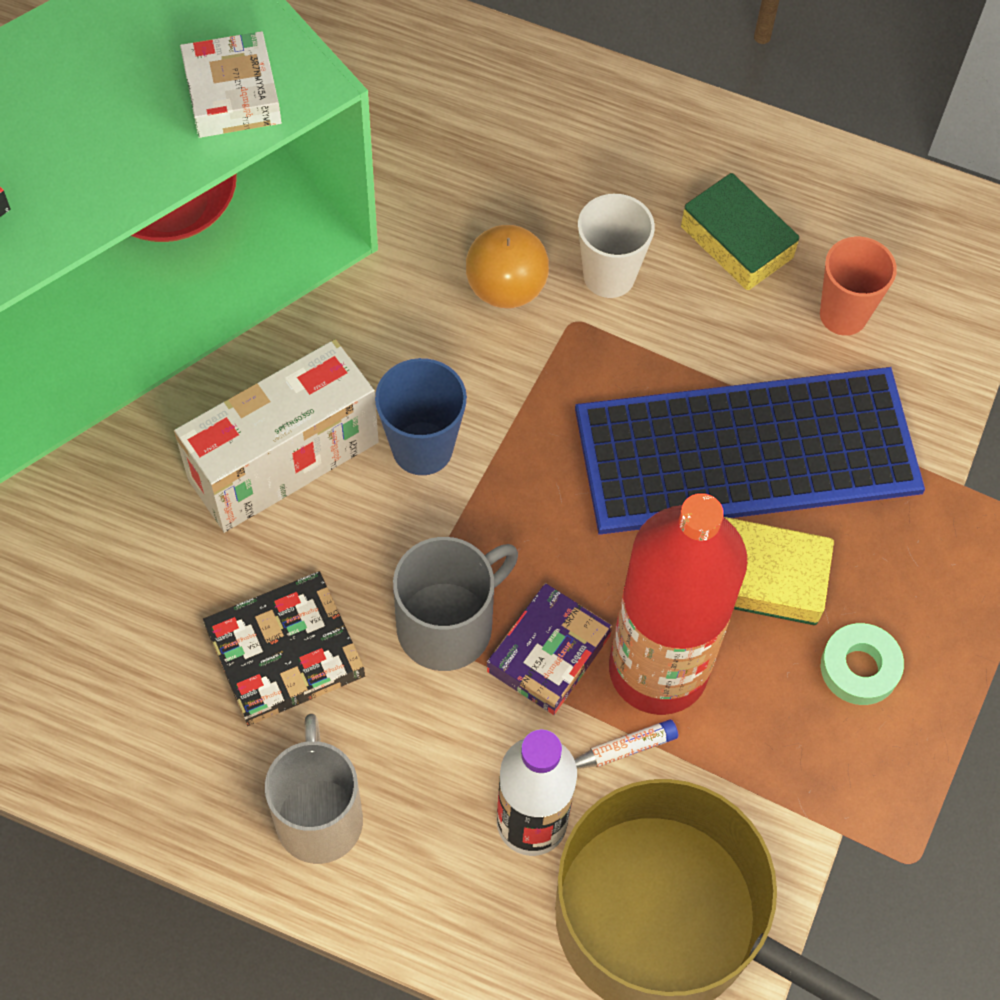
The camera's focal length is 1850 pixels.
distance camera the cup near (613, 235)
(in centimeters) 177 centimetres
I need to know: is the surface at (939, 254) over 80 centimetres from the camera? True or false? true
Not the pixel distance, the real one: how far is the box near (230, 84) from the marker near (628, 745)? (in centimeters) 65 centimetres
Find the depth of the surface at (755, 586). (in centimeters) 161 centimetres
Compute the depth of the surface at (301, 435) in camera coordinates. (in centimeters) 160 centimetres
